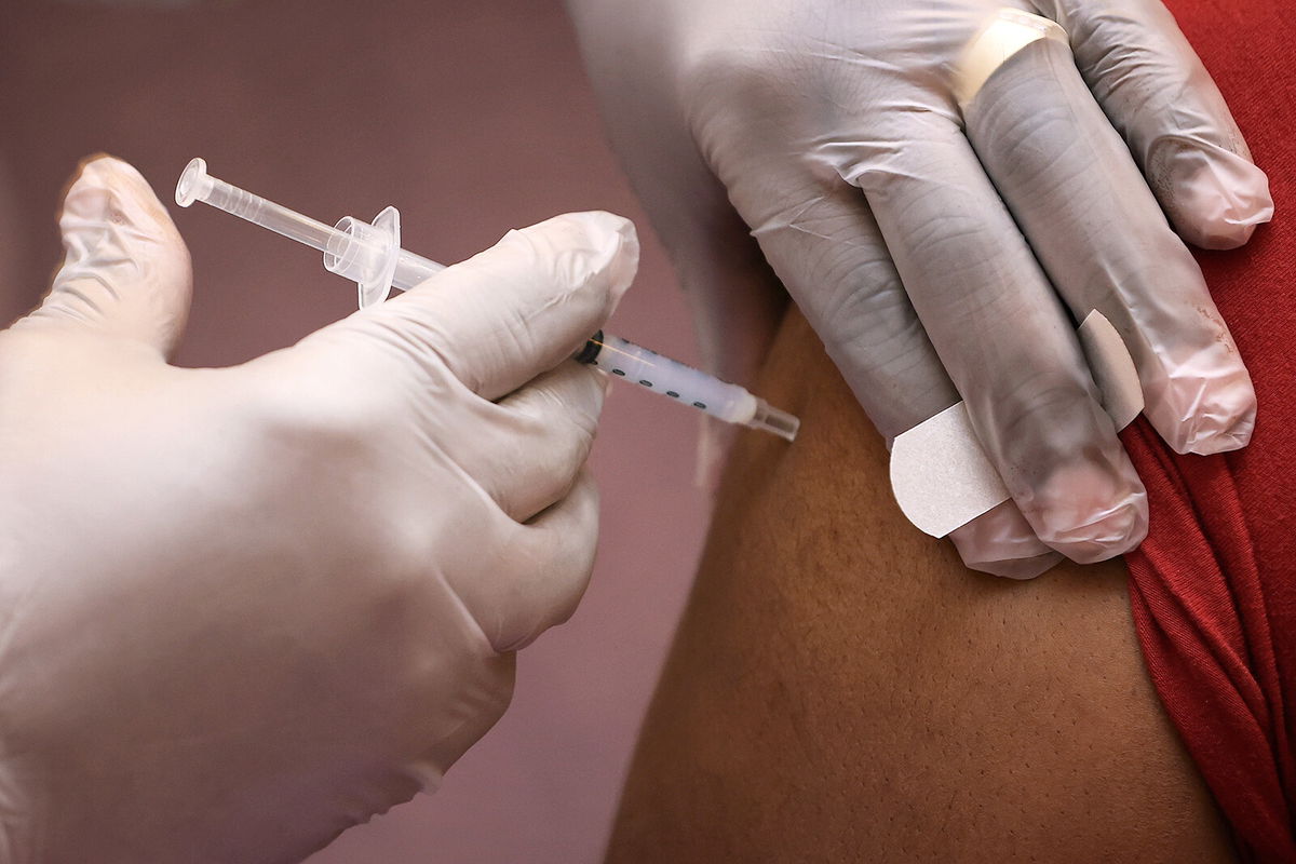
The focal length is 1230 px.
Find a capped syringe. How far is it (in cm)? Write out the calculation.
Location: (408, 268)
Edges: (180, 175), (792, 429)
Apparent size = sqrt((792 - 180)**2 + (429 - 175)**2) = 663 px
True size ~ 10.5 cm
Depth = focal length * true size / apparent size = 1230 * 10.5 / 663 = 19.5 cm
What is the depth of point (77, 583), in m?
0.161
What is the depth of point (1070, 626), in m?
0.176
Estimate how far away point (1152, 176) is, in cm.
17.8
